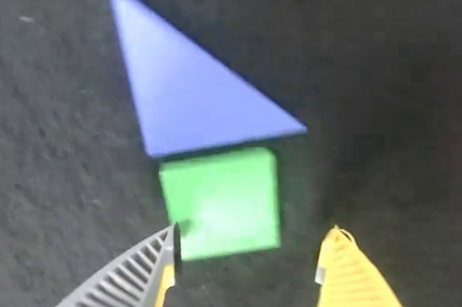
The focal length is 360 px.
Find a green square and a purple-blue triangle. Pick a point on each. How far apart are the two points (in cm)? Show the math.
Green square: at (220, 198), depth ≈ 12.5 cm
Purple-blue triangle: at (188, 97), depth ≈ 11.2 cm
Gap across the image ≈ 3.3 cm
Depth gap = 12.5 − 11.2 = 1.3 cm
Straight-line distance = √(gap across the image² + depth gap²) = √(3.3² + 1.3²) = 3.5 cm
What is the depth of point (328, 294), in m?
0.096
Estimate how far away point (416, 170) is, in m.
0.129
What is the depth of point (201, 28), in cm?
10.9
